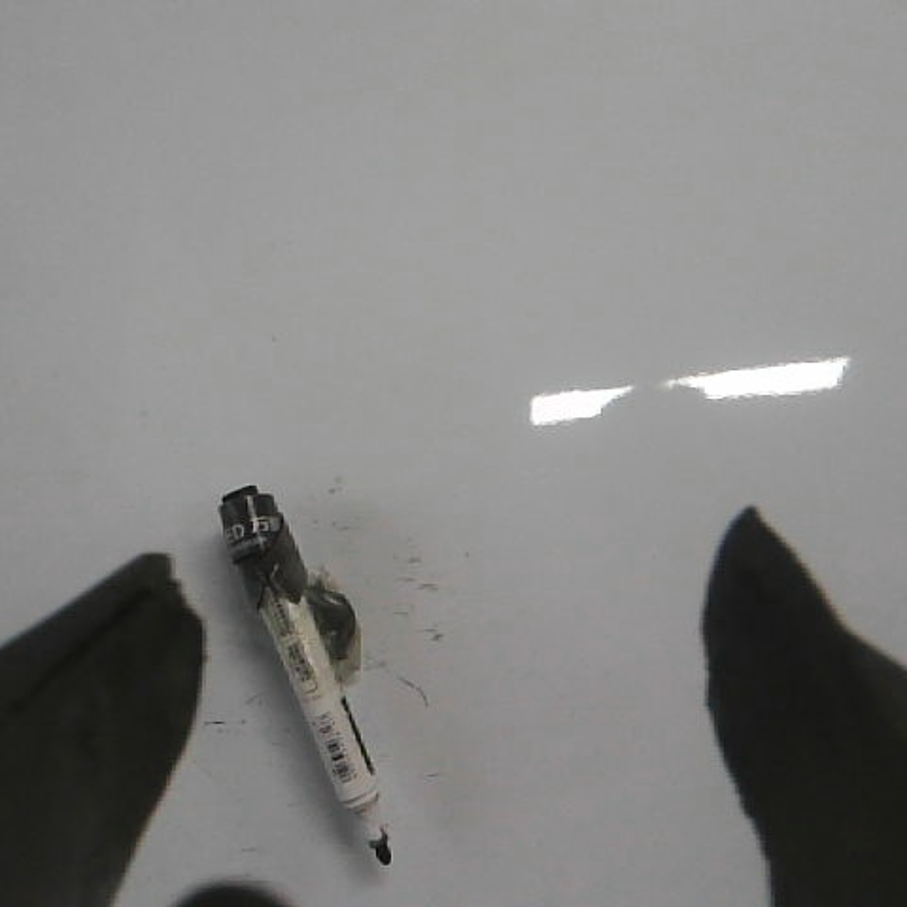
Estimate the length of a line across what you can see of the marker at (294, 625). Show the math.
Real span ≈ 13.9 cm
Edge pixels: (238, 489), (390, 859)
Apparent span = √((390 − 238)² + (859 − 489)²) = 400 px
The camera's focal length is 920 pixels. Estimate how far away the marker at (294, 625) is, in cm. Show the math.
Depth = focal length × real span ÷ apparent span = 920 × 13.9 ÷ 400 = 32.0 cm
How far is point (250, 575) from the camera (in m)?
0.32
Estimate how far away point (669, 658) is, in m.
0.34
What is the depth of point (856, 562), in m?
0.34
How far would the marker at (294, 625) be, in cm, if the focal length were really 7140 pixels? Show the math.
Depth = focal length × real span ÷ apparent span = 7140 × 13.9 ÷ 400 = 248.1 cm
